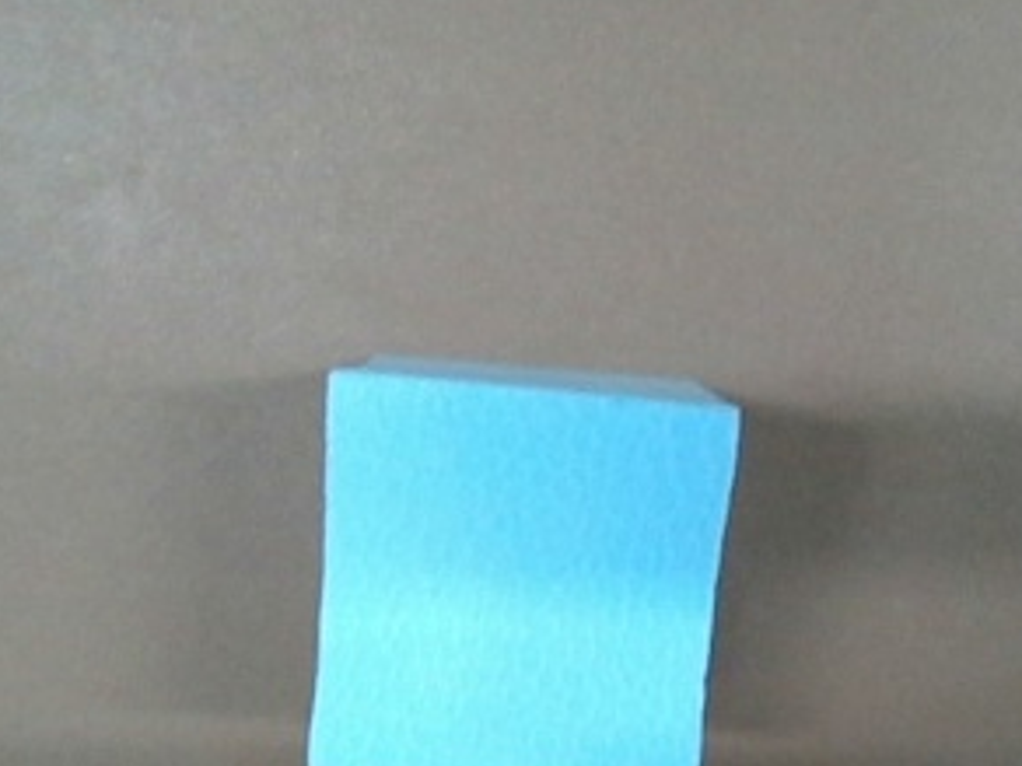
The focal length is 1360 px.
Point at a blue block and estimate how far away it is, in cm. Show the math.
Position in the image: (526, 519)
Endpoints: (328, 566), (712, 596)
Apparent span = √((712 − 328)² + (596 − 566)²) = 385 px
True span ≈ 5.6 cm
Depth = focal length × true span / apparent span = 1360 × 5.6 / 385 = 19.8 cm
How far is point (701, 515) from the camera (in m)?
0.197
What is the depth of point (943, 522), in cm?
26.1
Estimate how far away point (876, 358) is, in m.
0.256
